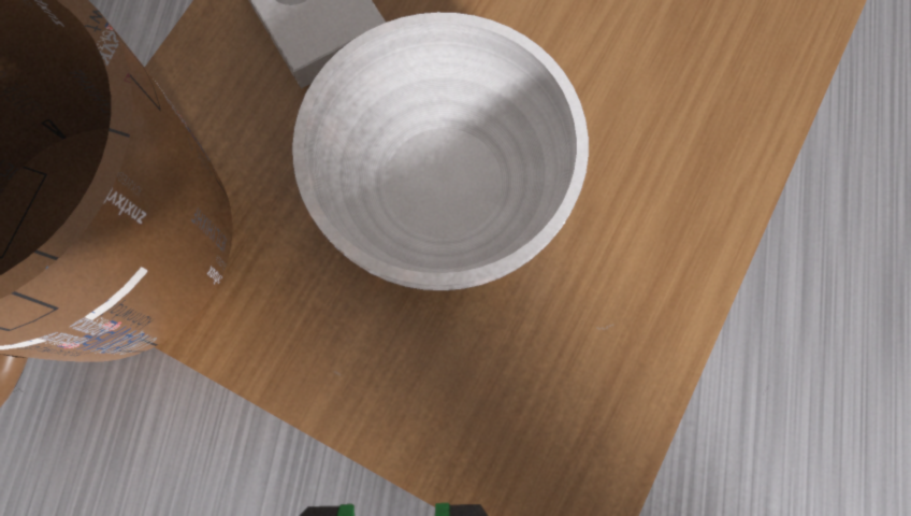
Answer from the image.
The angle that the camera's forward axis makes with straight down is 16 deg.
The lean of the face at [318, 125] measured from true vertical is 10 deg.
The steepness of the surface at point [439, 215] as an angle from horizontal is 0 deg.
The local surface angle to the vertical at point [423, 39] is 8 deg.
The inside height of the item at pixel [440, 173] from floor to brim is 3.1 cm.
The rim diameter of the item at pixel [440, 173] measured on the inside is 7.7 cm.
